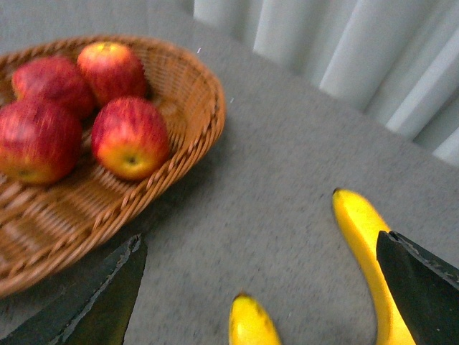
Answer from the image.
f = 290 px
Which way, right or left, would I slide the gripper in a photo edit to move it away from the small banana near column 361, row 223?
left
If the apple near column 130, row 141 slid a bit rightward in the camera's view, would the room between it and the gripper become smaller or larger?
smaller
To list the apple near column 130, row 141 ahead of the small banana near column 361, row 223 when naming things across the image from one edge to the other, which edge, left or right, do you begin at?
left
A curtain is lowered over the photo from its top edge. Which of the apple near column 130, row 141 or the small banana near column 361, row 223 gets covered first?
the apple
